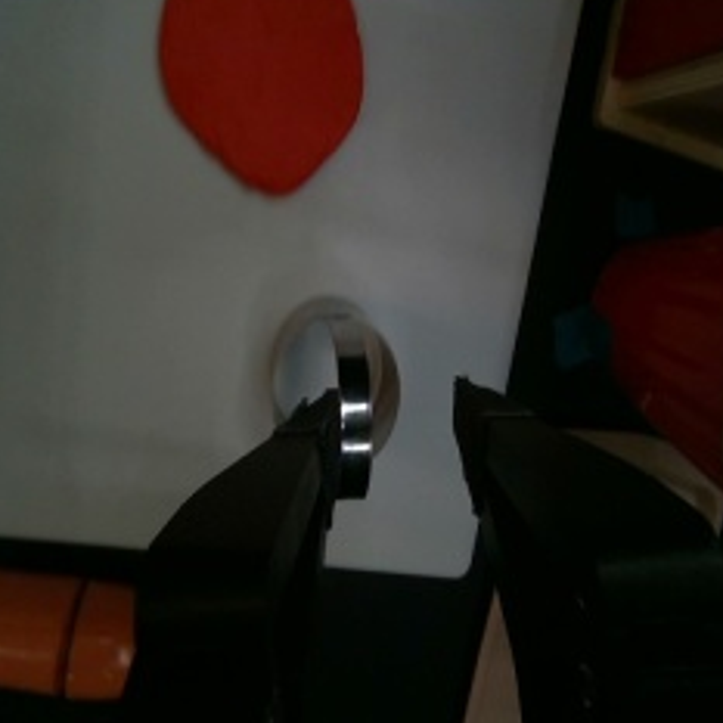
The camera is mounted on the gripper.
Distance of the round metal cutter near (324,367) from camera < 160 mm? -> no
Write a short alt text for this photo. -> A dark gripper reaches over a white board with a shiny metal ring and a flat red piece on it.
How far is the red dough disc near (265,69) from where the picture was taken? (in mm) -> roughly 223 mm
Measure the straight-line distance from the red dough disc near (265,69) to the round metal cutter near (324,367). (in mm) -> roughly 110 mm
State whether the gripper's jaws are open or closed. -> Open
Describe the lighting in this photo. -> The scene is dimly lit, with the gripper and the areas around the board in deep shadow.
